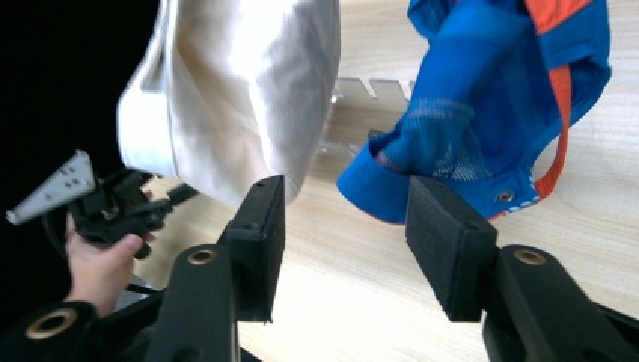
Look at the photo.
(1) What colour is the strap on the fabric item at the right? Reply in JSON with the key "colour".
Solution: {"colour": "orange"}
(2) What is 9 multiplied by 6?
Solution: It's 54.
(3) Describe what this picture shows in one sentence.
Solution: Two black gripper jaws point towards a pale fabric item and a second fabric item in front of a clear notched piece on a light wooden surface, with a hand holding a black device at the left.
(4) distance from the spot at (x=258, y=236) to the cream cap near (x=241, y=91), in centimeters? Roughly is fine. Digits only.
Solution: 15
